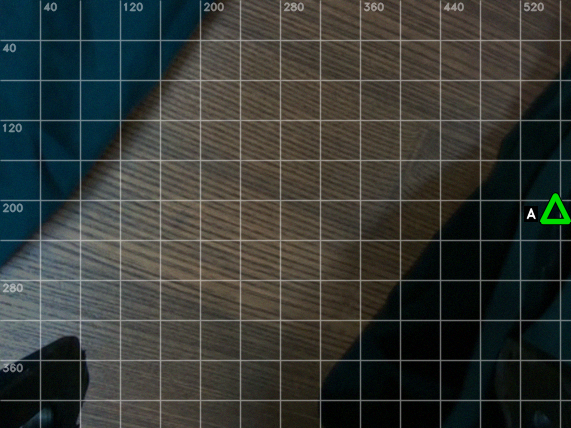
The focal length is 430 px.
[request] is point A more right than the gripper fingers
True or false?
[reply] true
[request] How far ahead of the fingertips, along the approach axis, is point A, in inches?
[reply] 3.4 inches
